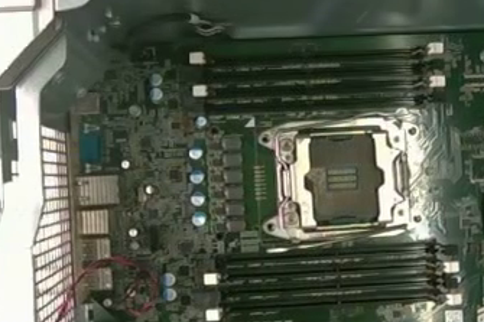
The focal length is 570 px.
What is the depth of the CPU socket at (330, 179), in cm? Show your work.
Real span ≈ 8.3 cm
Edges: (278, 182), (408, 175)
Span in pixels = √((408 − 278)² + (182 − 175)²) = 130 px
Distance from the camera = focal length × real span ÷ span in pixels = 570 × 8.3 ÷ 130 = 36.4 cm
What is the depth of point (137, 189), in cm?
35.8
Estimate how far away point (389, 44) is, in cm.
36.1
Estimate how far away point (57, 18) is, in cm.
21.7
